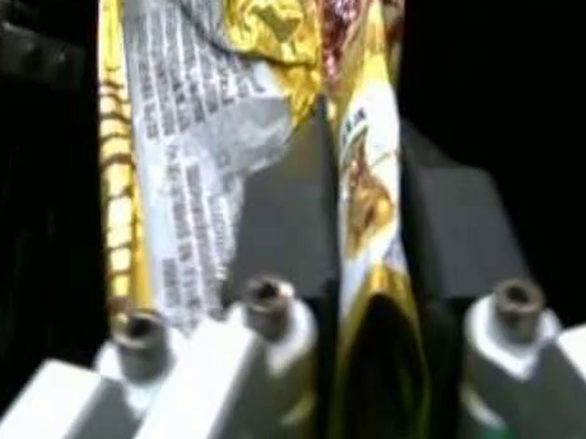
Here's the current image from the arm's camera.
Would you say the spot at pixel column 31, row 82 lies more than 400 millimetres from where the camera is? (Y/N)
N
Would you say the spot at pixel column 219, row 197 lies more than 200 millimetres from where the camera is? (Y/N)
N
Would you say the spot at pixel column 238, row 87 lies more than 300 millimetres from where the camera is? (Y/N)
N
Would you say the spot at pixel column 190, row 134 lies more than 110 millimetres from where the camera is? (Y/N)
Y
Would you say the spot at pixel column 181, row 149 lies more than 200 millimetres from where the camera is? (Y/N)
N
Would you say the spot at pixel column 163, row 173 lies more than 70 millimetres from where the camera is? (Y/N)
Y
